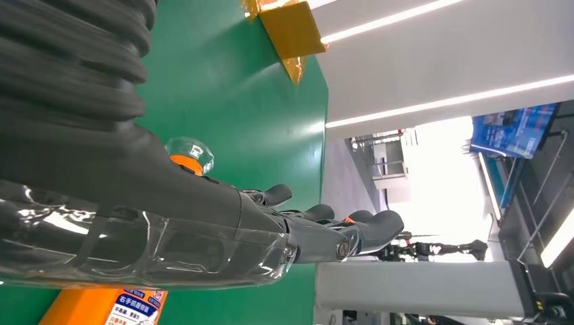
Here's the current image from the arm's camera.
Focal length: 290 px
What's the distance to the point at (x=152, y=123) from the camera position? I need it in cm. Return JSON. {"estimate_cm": 34.7}
